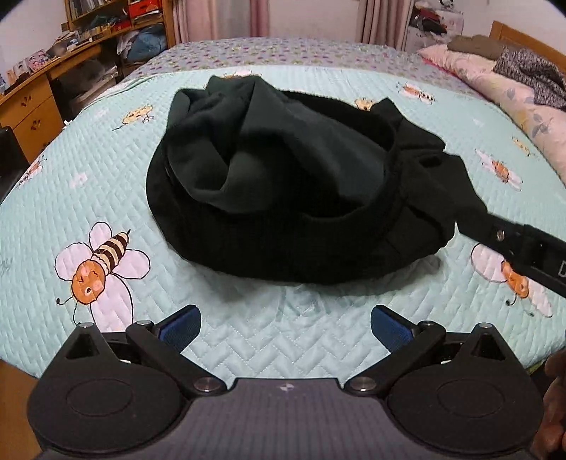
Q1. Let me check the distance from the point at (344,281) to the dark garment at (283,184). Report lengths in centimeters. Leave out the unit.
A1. 11.5

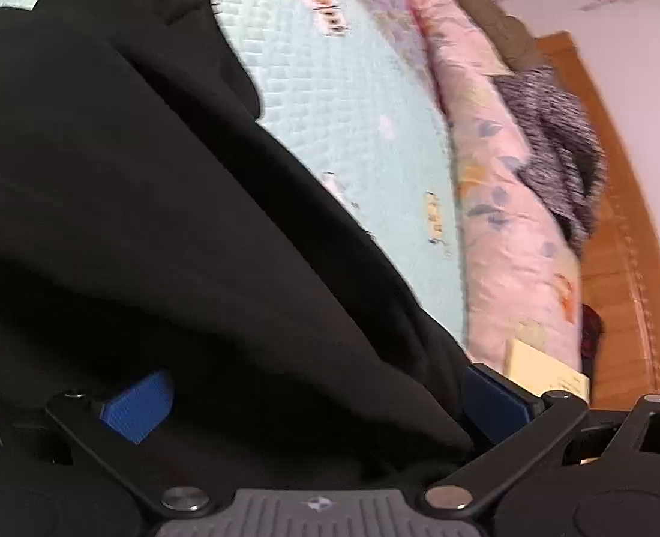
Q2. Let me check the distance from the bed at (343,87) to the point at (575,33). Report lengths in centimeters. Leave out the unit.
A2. 181.1

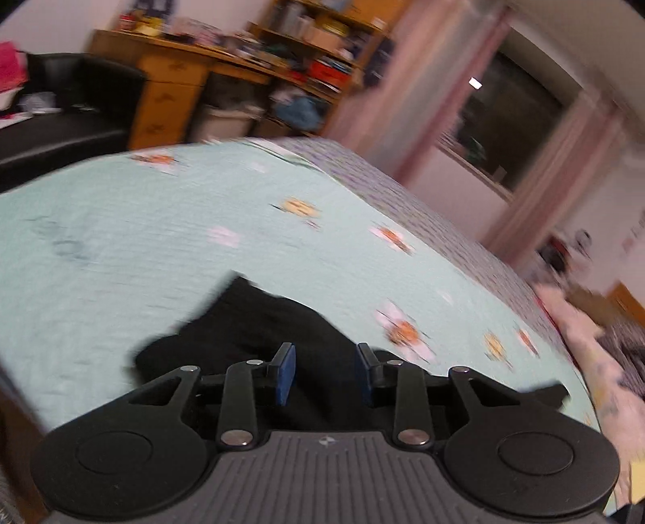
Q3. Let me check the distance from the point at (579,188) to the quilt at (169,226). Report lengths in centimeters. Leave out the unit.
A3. 291.1

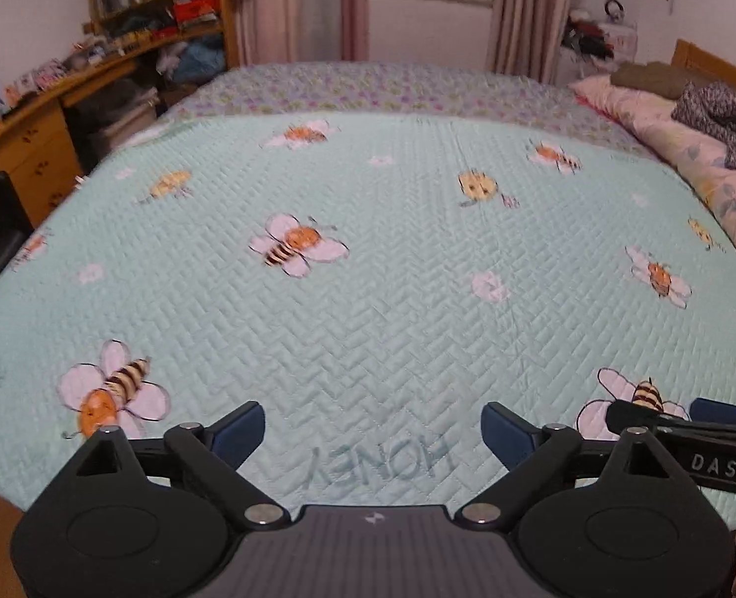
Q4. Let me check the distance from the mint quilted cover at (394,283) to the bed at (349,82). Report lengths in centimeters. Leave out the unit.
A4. 102.0

